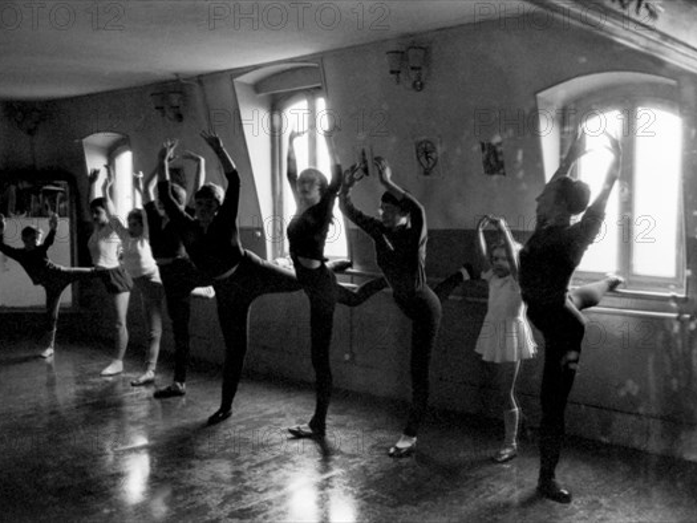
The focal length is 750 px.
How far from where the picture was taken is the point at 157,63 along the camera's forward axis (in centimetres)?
706

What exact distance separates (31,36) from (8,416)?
3.06 m

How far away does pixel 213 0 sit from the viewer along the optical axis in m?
4.95

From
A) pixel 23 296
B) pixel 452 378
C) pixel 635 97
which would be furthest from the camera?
pixel 23 296

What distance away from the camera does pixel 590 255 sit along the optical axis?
18.4ft

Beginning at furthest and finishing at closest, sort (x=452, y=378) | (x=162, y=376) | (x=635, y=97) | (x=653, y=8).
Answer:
(x=162, y=376), (x=452, y=378), (x=635, y=97), (x=653, y=8)

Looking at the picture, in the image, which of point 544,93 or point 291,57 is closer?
point 544,93

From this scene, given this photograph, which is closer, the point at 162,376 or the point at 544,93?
the point at 544,93

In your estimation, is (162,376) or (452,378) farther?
(162,376)

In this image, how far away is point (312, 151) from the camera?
7203 mm

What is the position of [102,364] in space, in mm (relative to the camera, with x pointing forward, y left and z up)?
(7896, 2607, -1092)

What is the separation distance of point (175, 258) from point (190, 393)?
136cm

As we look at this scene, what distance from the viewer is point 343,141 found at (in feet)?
21.7

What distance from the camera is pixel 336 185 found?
4.87 metres

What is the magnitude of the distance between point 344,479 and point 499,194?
2469 millimetres

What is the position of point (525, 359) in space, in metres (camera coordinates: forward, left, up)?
(5.44, -1.28, -0.71)

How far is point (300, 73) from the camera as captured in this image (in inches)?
282

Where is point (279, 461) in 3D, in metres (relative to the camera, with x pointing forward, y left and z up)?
(4.96, 0.46, -1.33)

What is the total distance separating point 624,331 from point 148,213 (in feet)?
12.2

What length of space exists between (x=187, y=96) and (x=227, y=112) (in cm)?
67

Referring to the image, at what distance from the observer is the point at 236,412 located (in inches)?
244

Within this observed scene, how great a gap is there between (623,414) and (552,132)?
2.07 metres

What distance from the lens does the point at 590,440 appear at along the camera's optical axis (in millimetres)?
5367
